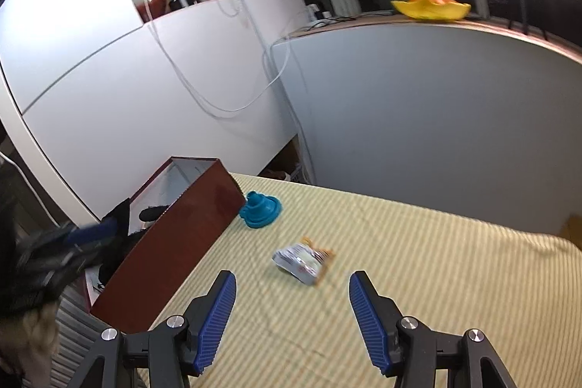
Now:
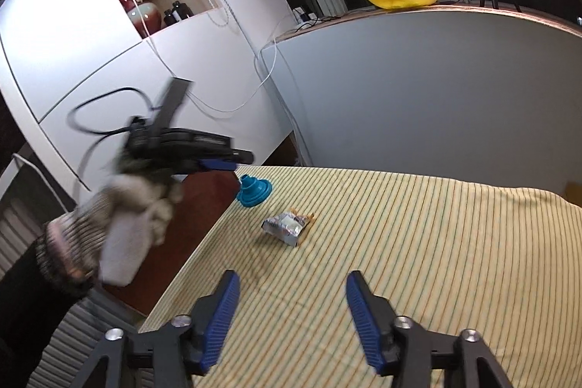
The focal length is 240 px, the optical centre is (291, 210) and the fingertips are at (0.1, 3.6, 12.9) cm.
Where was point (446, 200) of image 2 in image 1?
[473, 245]
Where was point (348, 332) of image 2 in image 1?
[370, 387]
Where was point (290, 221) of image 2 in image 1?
[307, 257]
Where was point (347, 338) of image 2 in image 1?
out of view
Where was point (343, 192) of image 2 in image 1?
[364, 225]
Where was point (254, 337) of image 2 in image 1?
[267, 385]
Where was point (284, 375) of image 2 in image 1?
out of view
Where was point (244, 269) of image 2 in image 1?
[252, 306]
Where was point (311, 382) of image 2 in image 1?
out of view
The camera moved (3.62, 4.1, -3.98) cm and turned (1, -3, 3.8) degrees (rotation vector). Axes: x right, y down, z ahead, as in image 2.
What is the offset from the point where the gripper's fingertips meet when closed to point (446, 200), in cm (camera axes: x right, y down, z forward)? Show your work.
Same point in image 1: (473, 245)
Lens distortion: too large to triangulate
Depth by eye ≈ 23.8 cm
Right of the camera ≈ 18.2 cm
Down from the camera ≈ -1.2 cm
Offset = (right, down, depth) - fingertips = (18.2, -1.2, 23.8) - (0.1, 3.6, 12.9) = (18.1, -4.8, 10.9) cm
If I closed now, would that point be between the fingertips? no
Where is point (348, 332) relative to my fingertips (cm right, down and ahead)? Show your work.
Same point in image 1: (370, 387)
Lens distortion: too large to triangulate
Depth by eye ≈ 19.3 cm
Right of the camera ≈ 5.2 cm
Down from the camera ≈ 11.1 cm
Offset = (right, down, depth) - fingertips = (5.2, 11.1, 19.3) - (0.1, 3.6, 12.9) = (5.1, 7.5, 6.4) cm
If I closed now, would that point be between the fingertips? no
